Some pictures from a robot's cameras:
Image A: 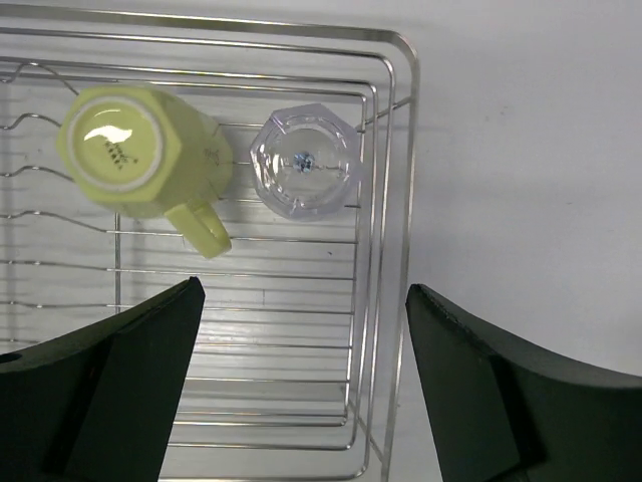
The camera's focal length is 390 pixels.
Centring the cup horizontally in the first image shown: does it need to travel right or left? right
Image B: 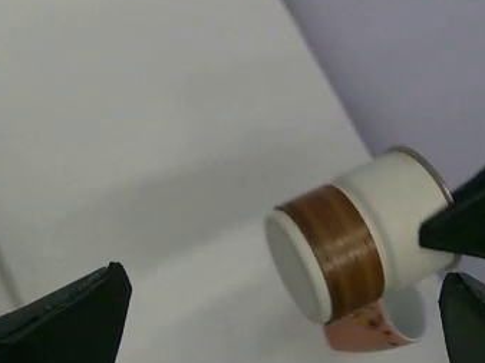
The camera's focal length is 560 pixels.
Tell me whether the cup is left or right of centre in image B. right
